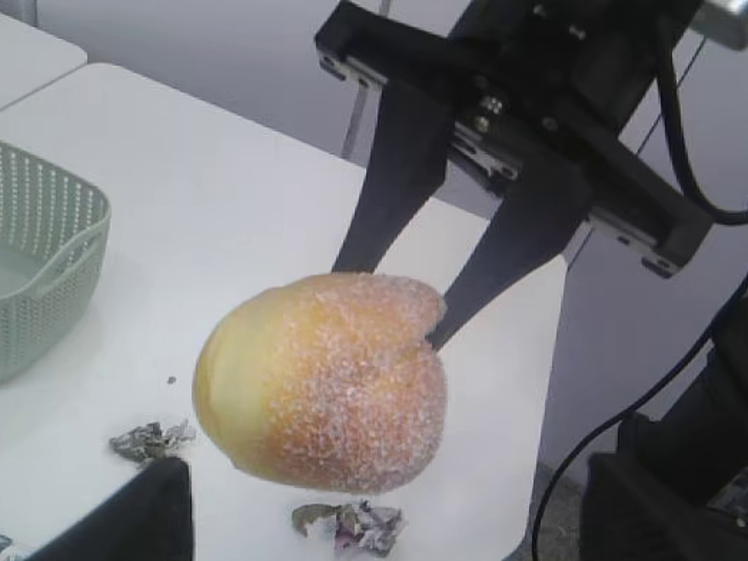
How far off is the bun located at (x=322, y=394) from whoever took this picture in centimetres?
14.9
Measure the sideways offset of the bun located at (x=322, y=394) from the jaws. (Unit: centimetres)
left: 1.4
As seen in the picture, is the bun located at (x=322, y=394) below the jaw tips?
no
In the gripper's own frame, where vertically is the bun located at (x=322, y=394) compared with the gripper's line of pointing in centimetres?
up: 0.5
